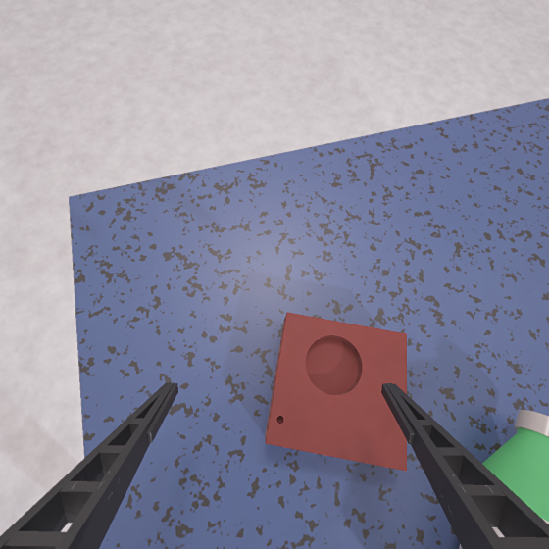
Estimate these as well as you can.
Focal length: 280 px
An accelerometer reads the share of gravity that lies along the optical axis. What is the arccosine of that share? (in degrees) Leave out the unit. 22
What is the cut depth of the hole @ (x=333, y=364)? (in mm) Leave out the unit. 9
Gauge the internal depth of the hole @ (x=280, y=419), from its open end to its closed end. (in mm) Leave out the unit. 5
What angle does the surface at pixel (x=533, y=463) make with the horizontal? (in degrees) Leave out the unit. 49
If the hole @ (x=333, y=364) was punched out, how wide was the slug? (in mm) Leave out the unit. 42
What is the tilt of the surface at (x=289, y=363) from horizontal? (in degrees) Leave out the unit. 0
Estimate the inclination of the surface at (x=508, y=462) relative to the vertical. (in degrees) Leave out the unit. 15
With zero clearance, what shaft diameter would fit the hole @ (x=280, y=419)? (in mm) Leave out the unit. 5
